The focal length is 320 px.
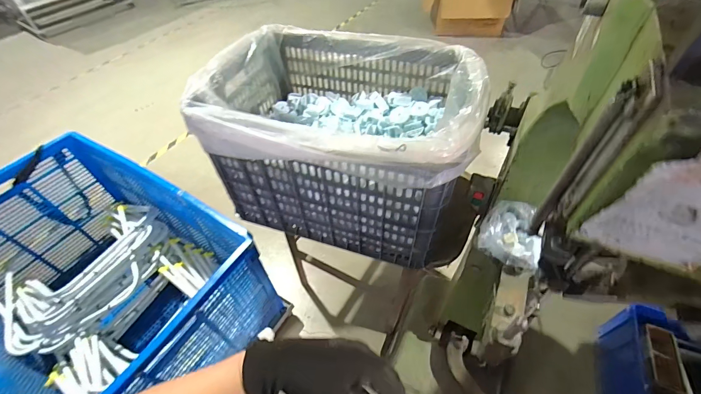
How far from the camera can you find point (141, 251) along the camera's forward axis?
136.4cm

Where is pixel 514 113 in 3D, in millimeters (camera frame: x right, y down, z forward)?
(378, -192, 748)

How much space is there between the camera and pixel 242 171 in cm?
81.2

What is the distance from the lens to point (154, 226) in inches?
58.18

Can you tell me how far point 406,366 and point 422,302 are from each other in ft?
0.819

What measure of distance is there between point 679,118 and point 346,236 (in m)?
0.744

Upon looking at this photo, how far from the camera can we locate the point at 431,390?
1220 mm

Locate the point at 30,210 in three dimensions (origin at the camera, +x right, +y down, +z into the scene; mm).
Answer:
(-1361, 59, 1380)

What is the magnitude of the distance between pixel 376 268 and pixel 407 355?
456 millimetres

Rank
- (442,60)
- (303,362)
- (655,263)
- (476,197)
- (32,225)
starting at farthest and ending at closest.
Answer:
(32,225)
(442,60)
(476,197)
(303,362)
(655,263)

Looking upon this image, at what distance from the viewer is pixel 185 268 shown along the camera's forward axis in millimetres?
1372

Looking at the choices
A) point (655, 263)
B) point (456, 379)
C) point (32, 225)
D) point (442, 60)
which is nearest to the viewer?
point (655, 263)

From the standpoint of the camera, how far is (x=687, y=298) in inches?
9.85

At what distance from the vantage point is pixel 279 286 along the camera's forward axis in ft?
5.815

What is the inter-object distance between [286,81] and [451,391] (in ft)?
4.045

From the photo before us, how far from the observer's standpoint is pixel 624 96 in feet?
0.658

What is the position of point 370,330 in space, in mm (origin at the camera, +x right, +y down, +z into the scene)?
(89, 604, 1466)

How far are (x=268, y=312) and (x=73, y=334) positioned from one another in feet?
2.304

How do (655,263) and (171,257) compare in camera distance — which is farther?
(171,257)

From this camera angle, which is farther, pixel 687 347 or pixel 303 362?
pixel 687 347

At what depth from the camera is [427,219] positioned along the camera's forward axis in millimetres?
688

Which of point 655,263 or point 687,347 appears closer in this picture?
point 655,263

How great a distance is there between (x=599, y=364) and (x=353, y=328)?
1.019 m
